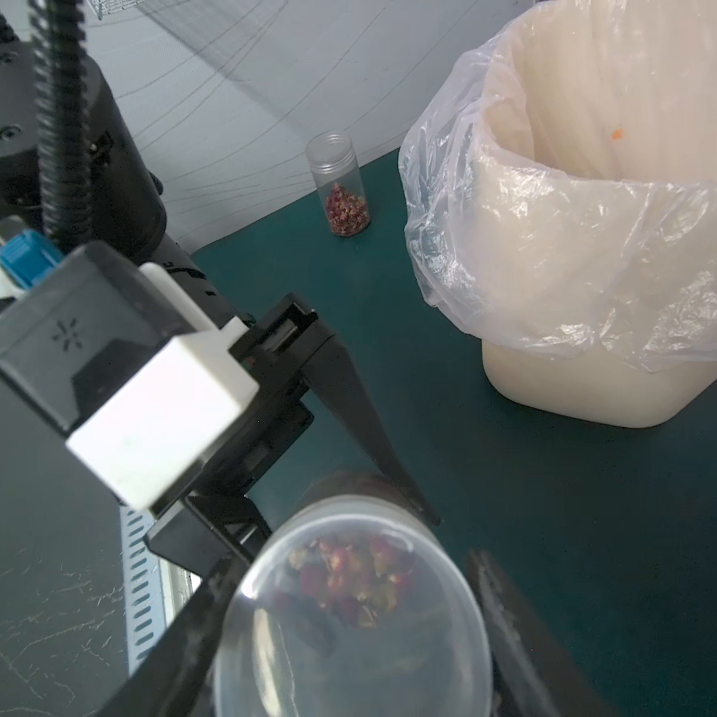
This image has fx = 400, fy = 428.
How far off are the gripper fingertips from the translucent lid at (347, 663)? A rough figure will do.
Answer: The translucent lid at (347, 663) is 2 centimetres away.
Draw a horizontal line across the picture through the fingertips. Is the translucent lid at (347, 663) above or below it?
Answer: The translucent lid at (347, 663) appears below the fingertips in the picture.
